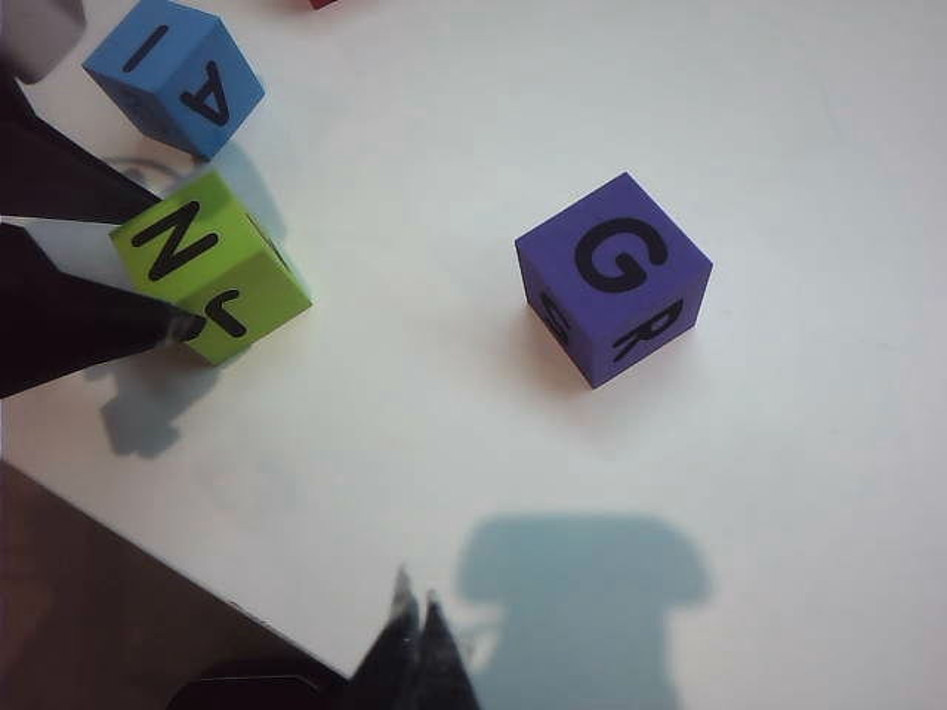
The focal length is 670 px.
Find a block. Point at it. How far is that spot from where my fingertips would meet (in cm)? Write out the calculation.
Where the fingertips would meet: pixel (419, 614), depth ≈ 9.6 cm
Block: pixel (616, 277), depth ≈ 23.4 cm
Ahead = object depth - fingertip depth = 23.4 - 9.6 = 13.8 cm
Right of the fingertips ≈ 5.6 cm
Down from the fingertips ≈ -6.3 cm
Distance = √(ahead² + right² + down²) = √(13.8² + 5.6² + (-6.3)²) = 16.2 cm
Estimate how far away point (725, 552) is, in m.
0.240
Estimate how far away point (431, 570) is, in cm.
25.3
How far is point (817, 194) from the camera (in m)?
0.290
